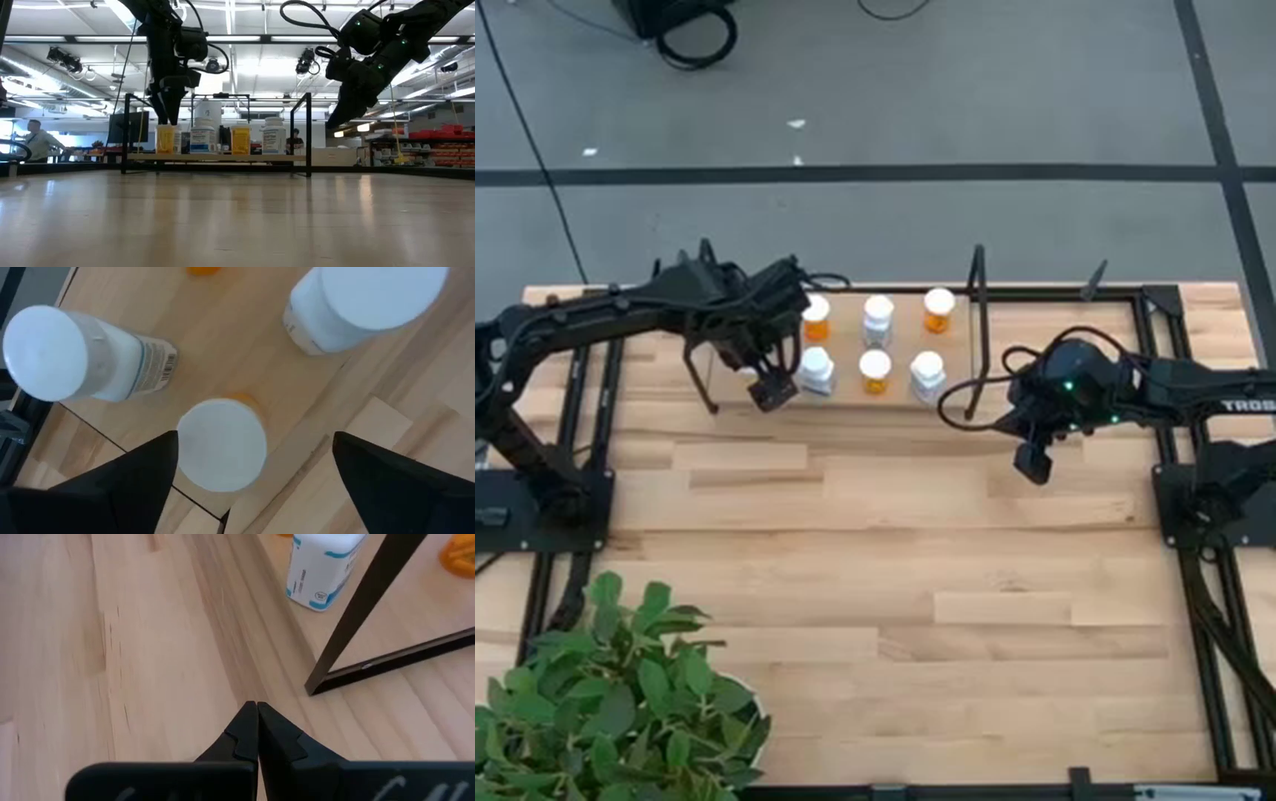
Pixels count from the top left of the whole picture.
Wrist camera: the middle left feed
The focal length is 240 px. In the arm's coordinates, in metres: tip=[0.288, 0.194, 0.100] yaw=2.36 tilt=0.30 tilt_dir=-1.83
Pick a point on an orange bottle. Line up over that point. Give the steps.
Orange bottle: pixel (221, 443)
Spot straight below the gripper: (261, 444)
Gap right in the picture: about -0.018 m
Gap up in the picture: about 0.001 m
Picture right, in the arm's axes = (cos(yaw), sin(yaw)) = (cos(2.36), sin(2.36)) = (-0.710, 0.704)
Picture up, in the arm's axes = (-sin(yaw), cos(yaw)) = (-0.704, -0.710)
Move = gap right * picture right + gap up * picture up = -0.018 * (-0.710, 0.704) + 0.001 * (-0.704, -0.710) = (0.012, -0.013) m
Goal = tip + move = (0.288, 0.194) + (0.012, -0.013) = (0.300, 0.181) m
Length of the move = sqrt(0.012^2 + (-0.013)^2) = 0.018 m
Lined up already (within 0.02 m)? 0.018 < 0.02, so yes
